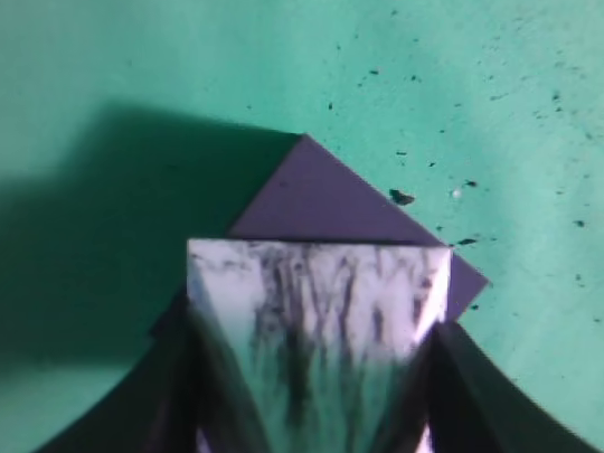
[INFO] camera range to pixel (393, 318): 106 millimetres
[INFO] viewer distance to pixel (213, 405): 106 millimetres
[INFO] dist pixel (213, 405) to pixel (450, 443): 44 millimetres
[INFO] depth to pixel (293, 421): 103 millimetres
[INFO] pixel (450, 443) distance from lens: 98 millimetres
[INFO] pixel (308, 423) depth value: 103 millimetres
